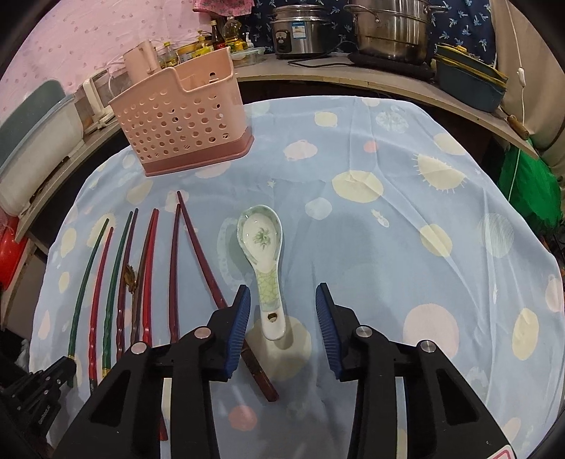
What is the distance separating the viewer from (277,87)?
0.565 m

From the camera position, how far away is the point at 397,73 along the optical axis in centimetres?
47.3

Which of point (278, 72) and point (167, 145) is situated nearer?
point (167, 145)

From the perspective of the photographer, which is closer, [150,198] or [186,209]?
[186,209]

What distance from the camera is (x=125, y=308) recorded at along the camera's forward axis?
0.160 meters

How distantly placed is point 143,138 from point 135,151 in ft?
0.132

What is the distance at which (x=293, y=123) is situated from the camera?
0.966ft

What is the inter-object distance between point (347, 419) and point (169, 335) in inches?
5.56

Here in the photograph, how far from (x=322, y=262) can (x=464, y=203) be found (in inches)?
6.38

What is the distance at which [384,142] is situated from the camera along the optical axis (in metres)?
0.236

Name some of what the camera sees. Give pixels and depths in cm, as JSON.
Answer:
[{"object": "pink holder", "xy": [180, 120], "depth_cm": 22.4}, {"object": "ceramic spoon", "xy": [263, 254], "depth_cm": 16.3}]

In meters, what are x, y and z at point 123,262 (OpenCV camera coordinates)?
(-0.177, 0.027, 0.192)

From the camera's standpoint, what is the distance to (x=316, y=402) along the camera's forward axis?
10.6cm

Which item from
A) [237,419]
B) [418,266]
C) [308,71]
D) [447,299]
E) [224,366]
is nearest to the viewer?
[224,366]

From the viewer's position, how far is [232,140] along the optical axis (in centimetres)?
25.5

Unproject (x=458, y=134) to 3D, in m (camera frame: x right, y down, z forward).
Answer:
(0.481, -0.285, 0.409)

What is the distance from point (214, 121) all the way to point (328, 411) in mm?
302

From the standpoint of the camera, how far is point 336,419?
3.78 inches
